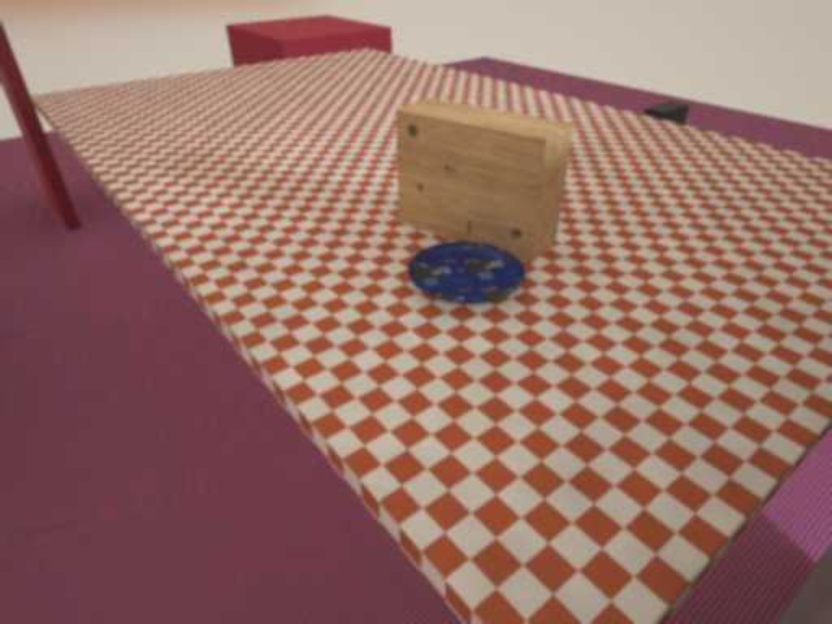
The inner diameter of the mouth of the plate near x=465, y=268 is 0.14 meters.
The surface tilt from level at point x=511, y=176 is 90 deg.
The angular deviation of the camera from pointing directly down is 55 deg.
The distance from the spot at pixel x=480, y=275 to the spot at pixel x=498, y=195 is 0.10 meters.
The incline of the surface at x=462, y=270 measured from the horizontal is 0 deg.
